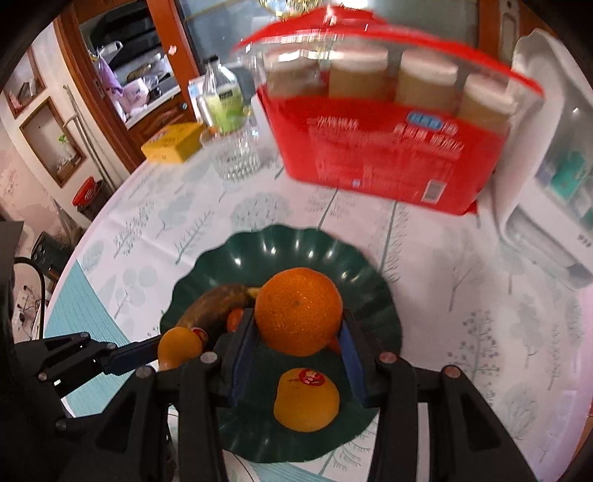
Camera-wise, point (479, 177) or point (209, 378), which is closer? point (209, 378)
What's the z-distance of point (164, 125) from the camera (centimeters)? 107.8
I want to know how far point (447, 316) is from the camera. In centimeters, please. 19.6
